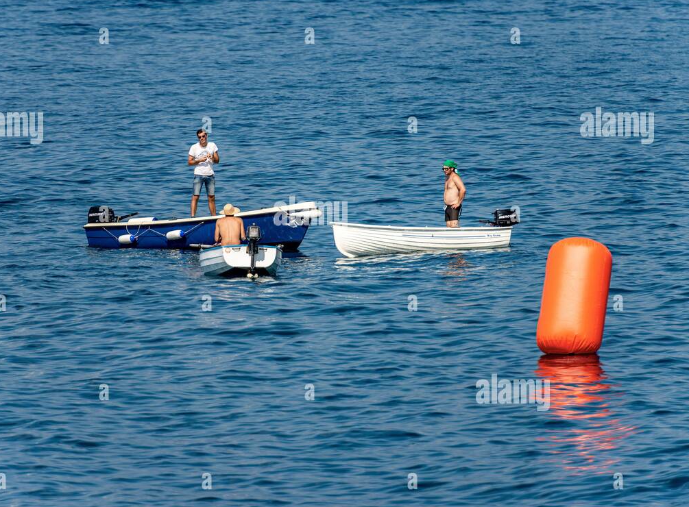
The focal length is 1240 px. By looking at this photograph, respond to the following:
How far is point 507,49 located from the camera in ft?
227

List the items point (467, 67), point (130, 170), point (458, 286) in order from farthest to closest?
point (467, 67), point (130, 170), point (458, 286)

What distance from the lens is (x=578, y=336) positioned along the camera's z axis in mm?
26706

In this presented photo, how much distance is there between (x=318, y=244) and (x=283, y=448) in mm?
16913

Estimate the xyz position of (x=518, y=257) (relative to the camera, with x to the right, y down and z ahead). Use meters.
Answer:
(5.13, 0.13, 36.66)

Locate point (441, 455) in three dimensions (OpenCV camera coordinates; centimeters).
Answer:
(173, 363, 2226)

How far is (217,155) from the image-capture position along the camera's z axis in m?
37.8

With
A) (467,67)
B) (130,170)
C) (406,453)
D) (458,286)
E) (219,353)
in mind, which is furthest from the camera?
(467,67)

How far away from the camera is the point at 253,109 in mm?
59581

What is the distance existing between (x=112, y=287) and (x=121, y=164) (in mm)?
17601

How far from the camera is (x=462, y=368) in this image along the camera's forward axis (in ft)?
89.5

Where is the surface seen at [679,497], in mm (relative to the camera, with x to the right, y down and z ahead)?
(5434, 3960, 20289)

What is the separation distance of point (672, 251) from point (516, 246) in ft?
15.2

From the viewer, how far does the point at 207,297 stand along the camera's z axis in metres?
33.0

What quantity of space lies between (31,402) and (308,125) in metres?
33.0

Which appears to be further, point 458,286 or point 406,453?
point 458,286

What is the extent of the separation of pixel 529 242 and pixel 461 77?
27.3 meters

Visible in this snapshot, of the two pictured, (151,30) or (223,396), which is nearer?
(223,396)

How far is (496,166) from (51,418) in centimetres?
2838

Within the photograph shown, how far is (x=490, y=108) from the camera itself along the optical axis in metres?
58.8

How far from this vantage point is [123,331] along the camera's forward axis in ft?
100

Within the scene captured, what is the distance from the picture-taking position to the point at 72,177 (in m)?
49.9

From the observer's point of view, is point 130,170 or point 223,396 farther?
point 130,170
